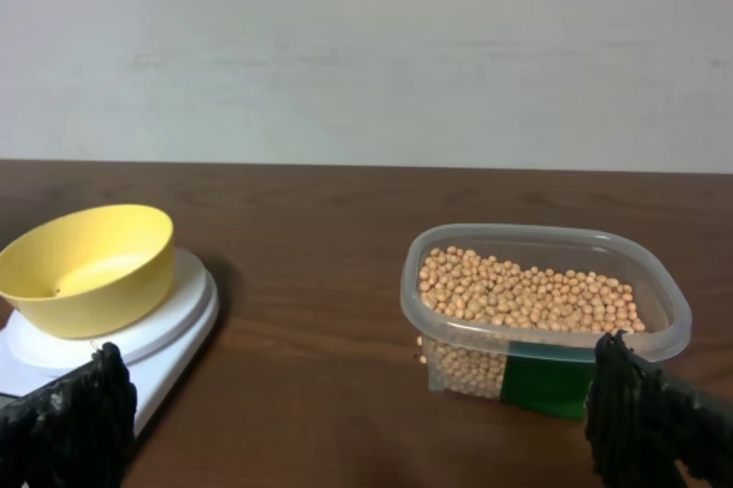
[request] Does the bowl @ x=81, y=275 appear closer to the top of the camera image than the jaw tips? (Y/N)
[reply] Y.
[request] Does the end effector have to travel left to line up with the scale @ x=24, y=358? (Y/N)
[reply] Y
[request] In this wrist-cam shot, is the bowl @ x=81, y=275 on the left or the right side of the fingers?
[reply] For the bowl @ x=81, y=275, it's left.
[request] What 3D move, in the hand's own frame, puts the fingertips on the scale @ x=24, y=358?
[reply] It's 0.224 meters left, 0.136 meters down and 0.172 meters forward in the gripper's frame.
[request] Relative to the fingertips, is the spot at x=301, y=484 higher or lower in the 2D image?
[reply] In the 2D image, the spot at x=301, y=484 appears lower than the fingertips.
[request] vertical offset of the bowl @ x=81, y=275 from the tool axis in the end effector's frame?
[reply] The up/down offset of the bowl @ x=81, y=275 from the tool axis, in the end effector's frame, is 0.109 meters down.
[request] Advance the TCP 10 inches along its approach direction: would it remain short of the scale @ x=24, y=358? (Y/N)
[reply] N
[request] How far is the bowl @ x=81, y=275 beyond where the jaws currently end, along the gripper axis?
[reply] Around 0.238 meters to go.
